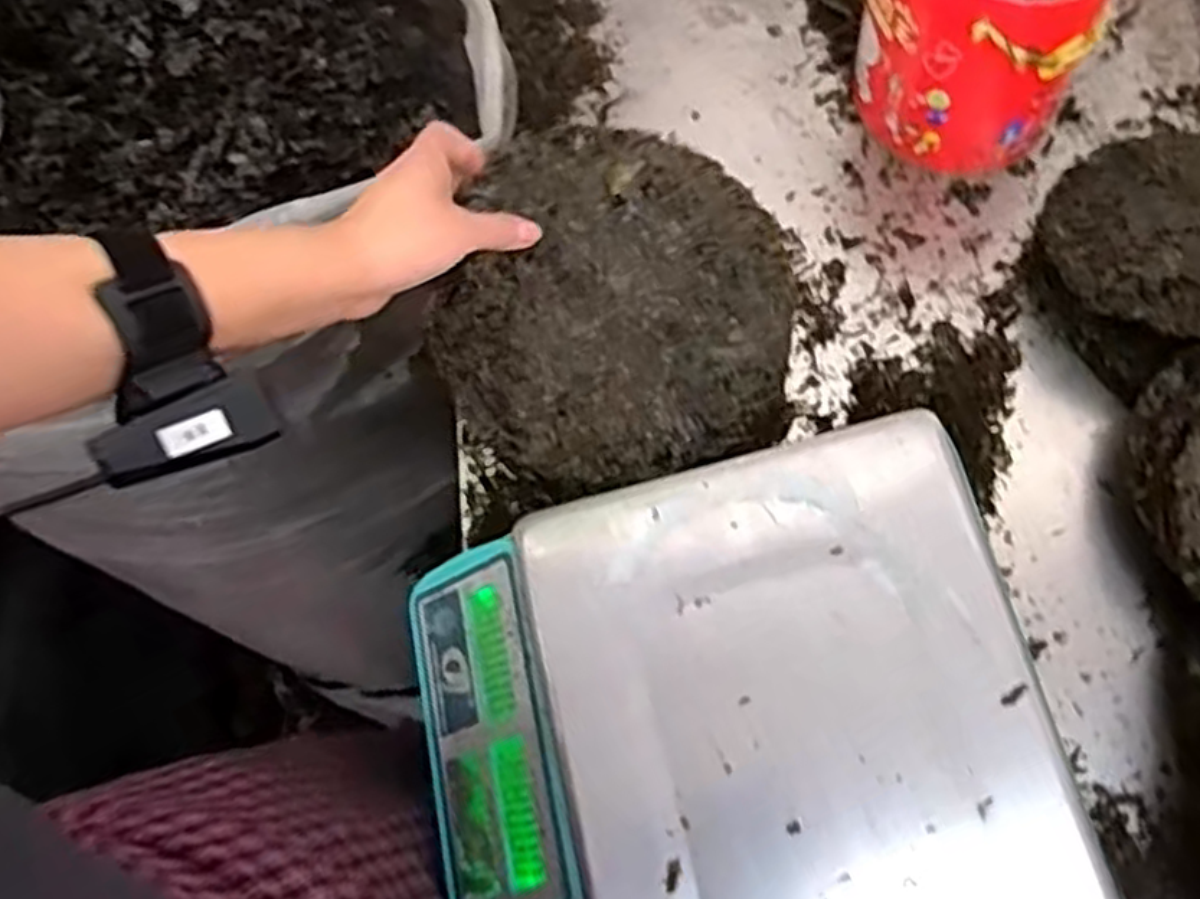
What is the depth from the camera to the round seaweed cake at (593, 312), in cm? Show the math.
Edge pixels: (607, 127), (607, 492)
True size across the line of sight ≈ 20.6 cm
Size in pixels = 492 - 127 = 365 px
Focal length ≈ 970 px
Depth = focal length * true size / size in pixels = 970 * 20.6 / 365 = 54.7 cm
